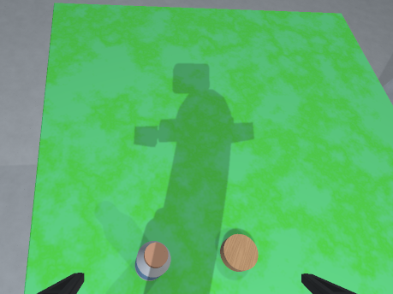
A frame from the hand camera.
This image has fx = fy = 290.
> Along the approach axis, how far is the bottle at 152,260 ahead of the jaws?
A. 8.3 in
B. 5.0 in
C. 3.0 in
A.
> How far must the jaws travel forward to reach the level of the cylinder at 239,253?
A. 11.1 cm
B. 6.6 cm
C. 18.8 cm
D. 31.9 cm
D.
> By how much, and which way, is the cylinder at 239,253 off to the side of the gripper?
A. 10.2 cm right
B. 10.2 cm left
A.
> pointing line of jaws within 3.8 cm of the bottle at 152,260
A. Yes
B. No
B.
